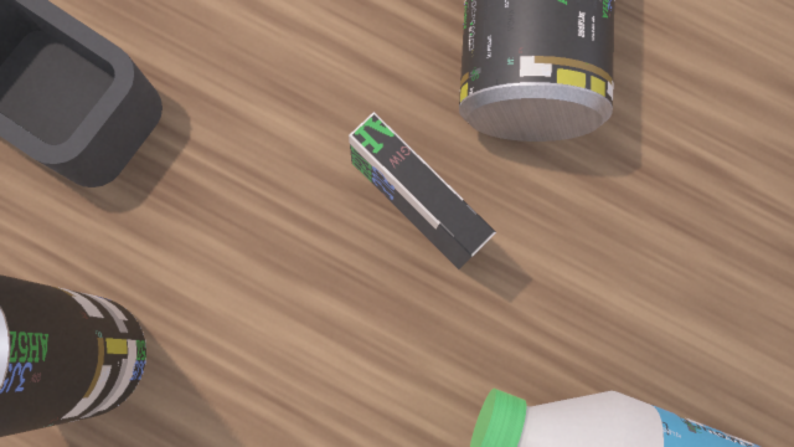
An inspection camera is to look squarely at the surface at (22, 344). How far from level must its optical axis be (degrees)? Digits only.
0

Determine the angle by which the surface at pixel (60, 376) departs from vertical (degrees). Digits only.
0

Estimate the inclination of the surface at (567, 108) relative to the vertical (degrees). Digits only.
0

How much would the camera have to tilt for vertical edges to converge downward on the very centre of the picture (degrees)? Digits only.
11

